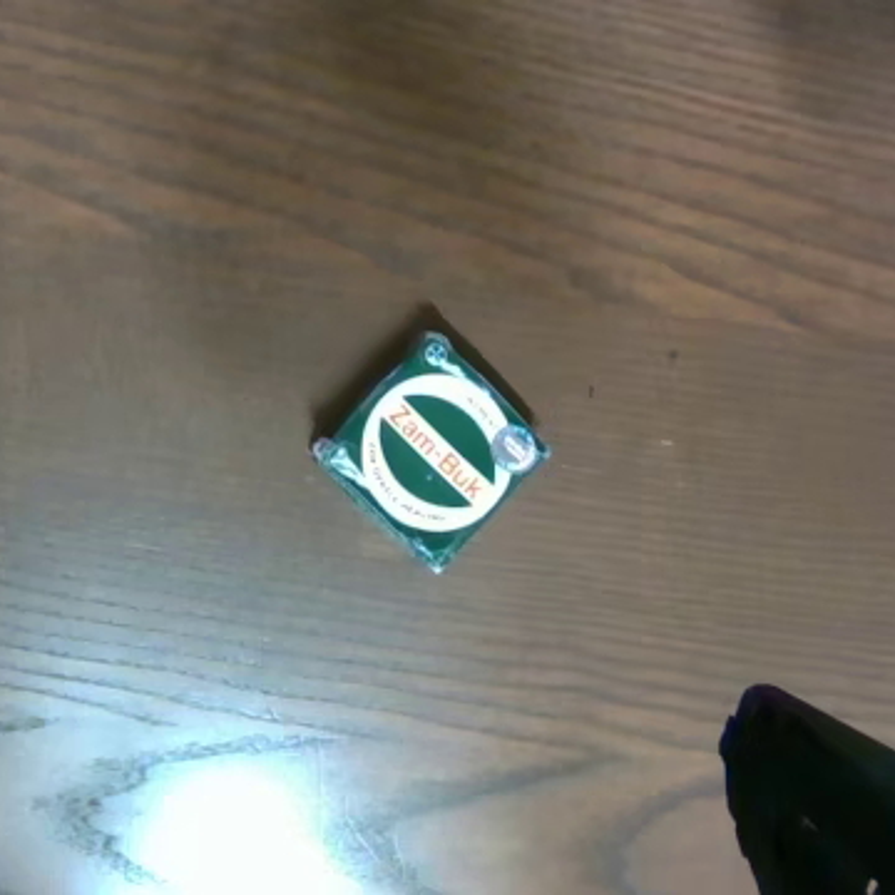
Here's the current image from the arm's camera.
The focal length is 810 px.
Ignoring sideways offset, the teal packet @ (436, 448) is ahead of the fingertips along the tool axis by 19.0 cm.
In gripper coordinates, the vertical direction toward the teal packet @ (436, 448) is down.
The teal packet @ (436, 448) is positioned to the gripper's right.
